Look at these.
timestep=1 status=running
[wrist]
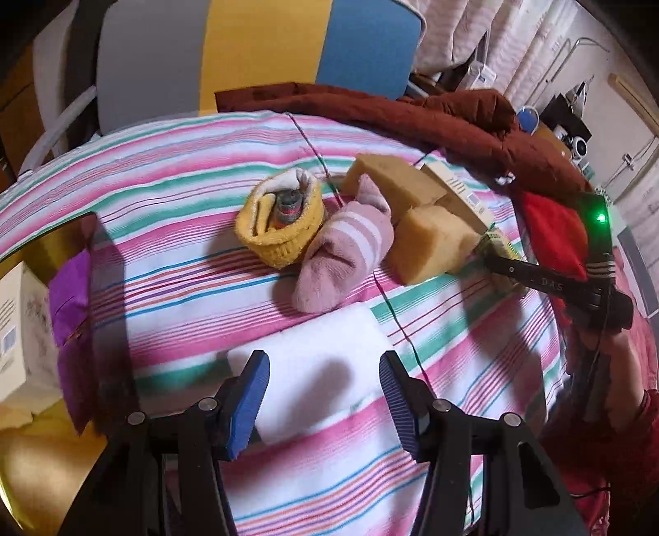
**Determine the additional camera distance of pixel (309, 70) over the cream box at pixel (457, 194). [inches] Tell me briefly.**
Depth difference is 15.0 in.

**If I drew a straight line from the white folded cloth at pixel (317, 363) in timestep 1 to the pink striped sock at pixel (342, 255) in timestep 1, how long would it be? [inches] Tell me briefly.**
Somewhere around 2.5 in.

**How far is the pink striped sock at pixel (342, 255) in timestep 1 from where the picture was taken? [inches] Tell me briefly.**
Estimated at 5.8 in.

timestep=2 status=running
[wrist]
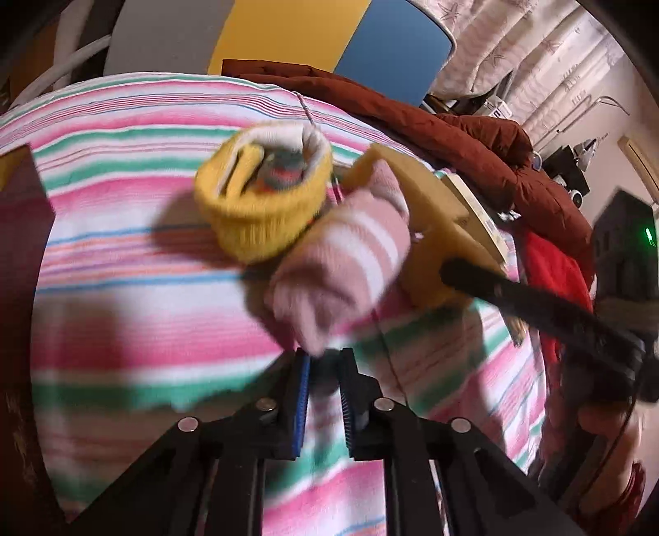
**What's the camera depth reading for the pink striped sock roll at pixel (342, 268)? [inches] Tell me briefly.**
Maybe 4.0 in.

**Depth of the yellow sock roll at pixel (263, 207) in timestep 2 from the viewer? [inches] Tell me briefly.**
The yellow sock roll at pixel (263, 207) in timestep 2 sits about 3.4 in away.

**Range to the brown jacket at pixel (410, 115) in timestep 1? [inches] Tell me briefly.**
Maybe 12.0 in.

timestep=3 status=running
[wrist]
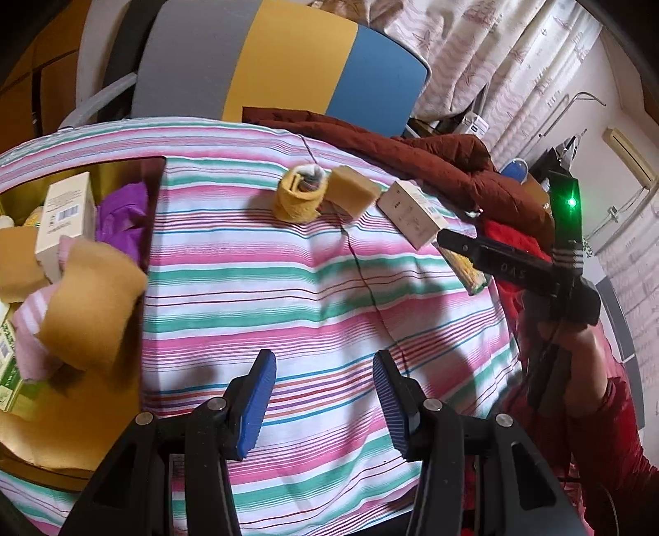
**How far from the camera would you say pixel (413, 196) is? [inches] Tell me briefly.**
It's about 13.1 in away.

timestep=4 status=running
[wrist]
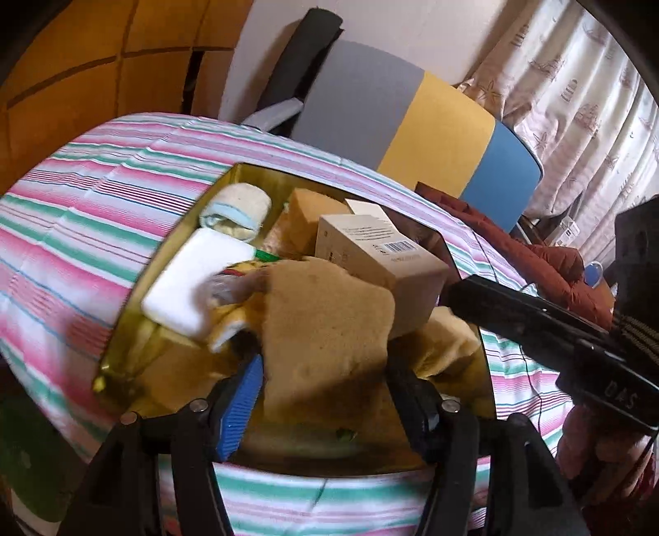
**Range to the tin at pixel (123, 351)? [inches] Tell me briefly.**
Approximately 4.9 in.

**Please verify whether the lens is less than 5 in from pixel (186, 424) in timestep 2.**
yes

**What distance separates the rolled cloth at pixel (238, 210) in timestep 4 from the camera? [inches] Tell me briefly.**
8.3 in from the camera.

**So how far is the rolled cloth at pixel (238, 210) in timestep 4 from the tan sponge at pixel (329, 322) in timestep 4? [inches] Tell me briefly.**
My estimate is 5.9 in.

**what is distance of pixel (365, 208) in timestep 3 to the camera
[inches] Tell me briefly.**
Maybe 10.5 in.

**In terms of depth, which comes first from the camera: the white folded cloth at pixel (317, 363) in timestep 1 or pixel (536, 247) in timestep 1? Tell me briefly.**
Going with the white folded cloth at pixel (317, 363) in timestep 1.

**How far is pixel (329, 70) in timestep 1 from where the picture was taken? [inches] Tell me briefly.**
24.2 in, roughly.

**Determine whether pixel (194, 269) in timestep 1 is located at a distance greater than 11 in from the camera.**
no

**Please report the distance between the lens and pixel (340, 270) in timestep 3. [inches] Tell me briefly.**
10.3 in from the camera.

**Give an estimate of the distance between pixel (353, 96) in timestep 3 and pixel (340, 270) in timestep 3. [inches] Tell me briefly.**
About 35.2 in.

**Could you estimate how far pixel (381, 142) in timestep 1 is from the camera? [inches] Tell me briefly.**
Estimated at 12.9 in.

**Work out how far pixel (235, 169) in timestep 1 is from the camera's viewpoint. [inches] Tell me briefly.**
Estimated at 8.9 in.

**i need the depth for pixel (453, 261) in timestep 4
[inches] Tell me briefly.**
It's roughly 10.5 in from the lens.

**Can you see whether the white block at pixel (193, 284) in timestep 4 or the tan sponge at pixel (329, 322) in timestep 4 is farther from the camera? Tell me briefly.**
It's the white block.

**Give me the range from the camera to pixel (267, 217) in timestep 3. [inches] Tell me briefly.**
The depth is 10.4 in.

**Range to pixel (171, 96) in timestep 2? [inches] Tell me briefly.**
Roughly 6.5 in from the viewpoint.

